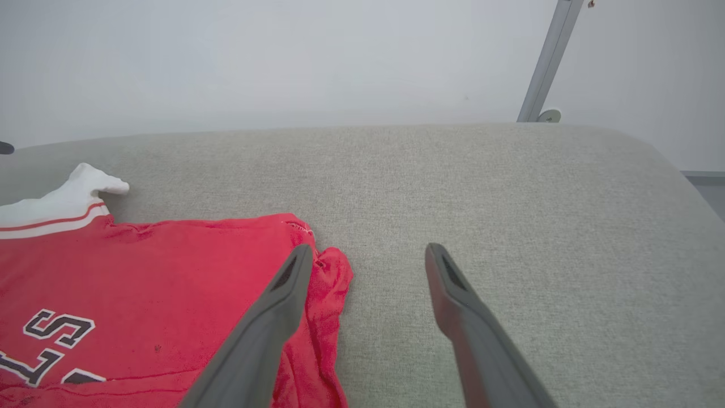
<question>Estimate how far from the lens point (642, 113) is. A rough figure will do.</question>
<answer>I'd estimate 533 millimetres.</answer>
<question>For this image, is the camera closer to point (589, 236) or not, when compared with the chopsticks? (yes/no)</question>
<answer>I can't tell, because I don't see any chopsticks.</answer>
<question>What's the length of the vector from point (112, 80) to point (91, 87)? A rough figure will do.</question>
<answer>Somewhere around 58 millimetres.</answer>
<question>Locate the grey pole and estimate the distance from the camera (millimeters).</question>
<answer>(546, 56), 458 millimetres</answer>
